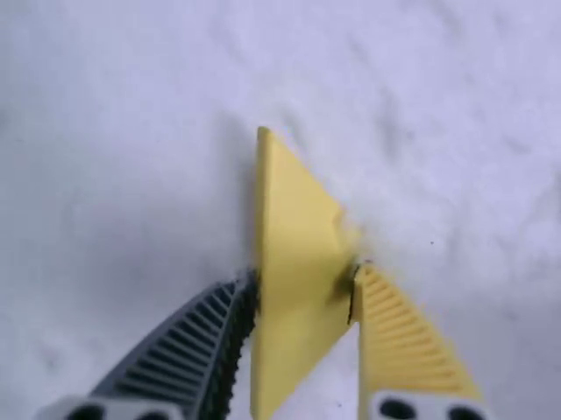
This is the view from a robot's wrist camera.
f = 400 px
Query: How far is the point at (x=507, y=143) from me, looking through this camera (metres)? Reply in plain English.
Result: That's 0.111 m.
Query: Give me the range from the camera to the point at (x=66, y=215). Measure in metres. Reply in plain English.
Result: I'd say 0.128 m.
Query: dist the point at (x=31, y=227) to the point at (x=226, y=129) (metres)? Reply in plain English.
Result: My estimate is 0.073 m.
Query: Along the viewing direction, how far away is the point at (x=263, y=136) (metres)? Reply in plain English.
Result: 0.107 m, roughly.
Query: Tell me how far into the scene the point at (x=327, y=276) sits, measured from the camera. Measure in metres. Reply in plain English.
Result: 0.123 m, roughly.
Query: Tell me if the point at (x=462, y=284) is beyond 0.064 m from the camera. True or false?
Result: true
